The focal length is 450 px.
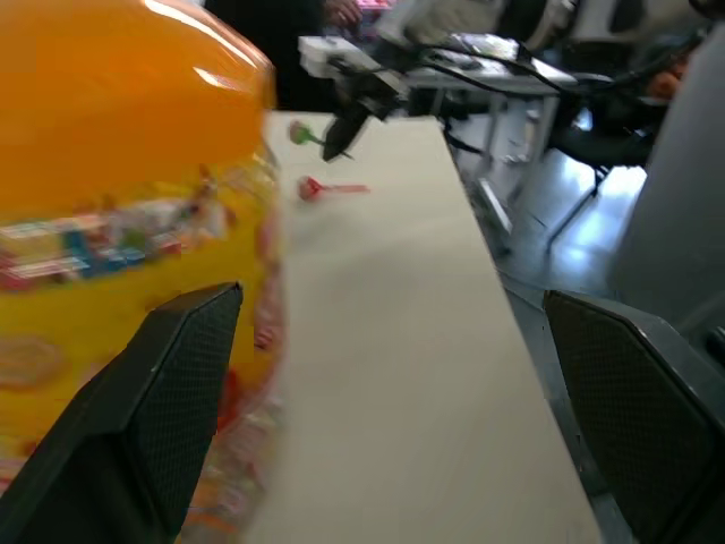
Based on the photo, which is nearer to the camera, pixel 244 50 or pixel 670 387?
pixel 670 387

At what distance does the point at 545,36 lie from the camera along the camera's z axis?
36.8cm

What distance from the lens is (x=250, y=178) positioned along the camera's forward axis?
11.9 centimetres

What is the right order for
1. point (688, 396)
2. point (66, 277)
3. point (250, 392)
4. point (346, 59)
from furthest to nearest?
point (346, 59), point (250, 392), point (66, 277), point (688, 396)

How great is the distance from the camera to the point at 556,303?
98 millimetres

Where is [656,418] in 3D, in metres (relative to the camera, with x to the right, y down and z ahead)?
(0.043, 0.021, 0.065)

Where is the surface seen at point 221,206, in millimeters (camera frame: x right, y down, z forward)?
(-36, -17, 114)

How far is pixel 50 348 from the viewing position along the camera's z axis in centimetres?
10.8

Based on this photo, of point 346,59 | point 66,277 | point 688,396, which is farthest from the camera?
point 346,59

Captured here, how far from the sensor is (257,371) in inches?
5.92

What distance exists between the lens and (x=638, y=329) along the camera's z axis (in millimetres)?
73

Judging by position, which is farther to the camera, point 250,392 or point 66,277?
point 250,392

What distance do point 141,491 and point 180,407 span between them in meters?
0.01

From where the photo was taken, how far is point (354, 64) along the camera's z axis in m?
0.39

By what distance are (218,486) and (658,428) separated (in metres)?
0.15

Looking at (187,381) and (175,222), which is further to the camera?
(175,222)

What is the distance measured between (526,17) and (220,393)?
39.3 centimetres

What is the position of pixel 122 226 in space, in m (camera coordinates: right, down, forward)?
(-0.054, -0.011, 0.101)

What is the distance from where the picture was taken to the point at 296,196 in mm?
511

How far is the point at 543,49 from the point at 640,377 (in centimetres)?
38.8

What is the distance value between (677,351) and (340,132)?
39.0 cm

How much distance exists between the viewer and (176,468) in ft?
0.22

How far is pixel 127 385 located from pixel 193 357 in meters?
0.01
